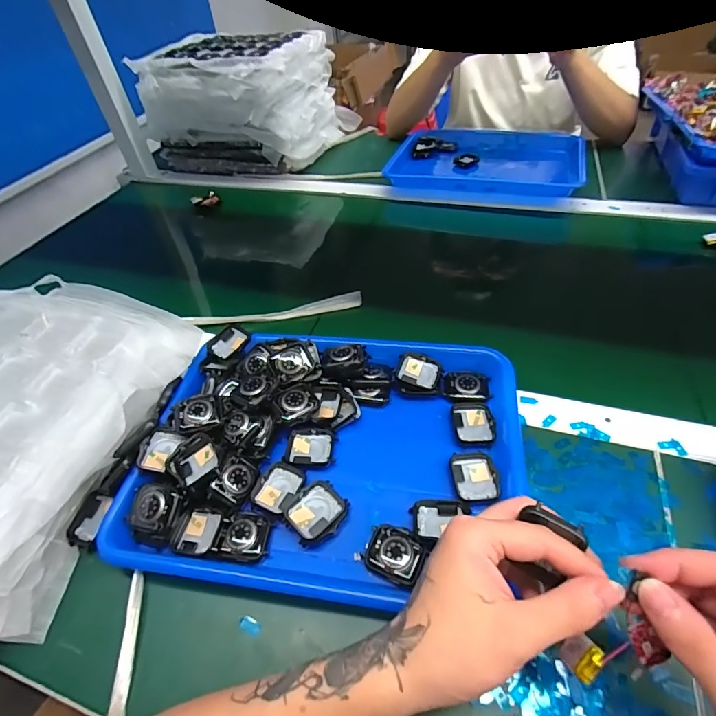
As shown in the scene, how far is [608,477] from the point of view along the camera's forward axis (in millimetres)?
352

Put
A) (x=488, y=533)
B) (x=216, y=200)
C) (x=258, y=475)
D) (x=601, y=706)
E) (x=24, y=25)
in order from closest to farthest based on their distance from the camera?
(x=488, y=533) → (x=601, y=706) → (x=258, y=475) → (x=216, y=200) → (x=24, y=25)

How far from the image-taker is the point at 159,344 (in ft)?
1.36

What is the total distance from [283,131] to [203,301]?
1.628ft

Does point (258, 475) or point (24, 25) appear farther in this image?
point (24, 25)

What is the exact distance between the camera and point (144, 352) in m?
0.40

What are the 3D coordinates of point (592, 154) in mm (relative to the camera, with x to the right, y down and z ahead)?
(442, -383, 779)

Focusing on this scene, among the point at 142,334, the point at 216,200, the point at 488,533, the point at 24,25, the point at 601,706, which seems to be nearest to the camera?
the point at 488,533

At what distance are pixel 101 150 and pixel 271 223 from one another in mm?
950

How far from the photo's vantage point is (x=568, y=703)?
0.26 metres

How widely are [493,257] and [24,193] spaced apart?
1336 millimetres

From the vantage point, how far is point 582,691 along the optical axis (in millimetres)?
262

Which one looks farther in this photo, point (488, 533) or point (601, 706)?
point (601, 706)

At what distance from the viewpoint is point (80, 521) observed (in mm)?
358

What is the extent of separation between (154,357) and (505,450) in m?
0.34

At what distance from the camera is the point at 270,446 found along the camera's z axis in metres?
0.38

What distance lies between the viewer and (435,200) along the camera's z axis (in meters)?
0.72

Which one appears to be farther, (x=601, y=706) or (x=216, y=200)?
(x=216, y=200)

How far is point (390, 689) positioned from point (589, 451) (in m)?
0.27

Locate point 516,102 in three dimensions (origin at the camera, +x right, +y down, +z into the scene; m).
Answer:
(0.343, -0.554, 0.895)

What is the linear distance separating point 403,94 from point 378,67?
115.8 cm

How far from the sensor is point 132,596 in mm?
308

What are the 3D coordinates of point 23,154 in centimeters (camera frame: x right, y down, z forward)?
(-96.4, -58.6, 118.9)
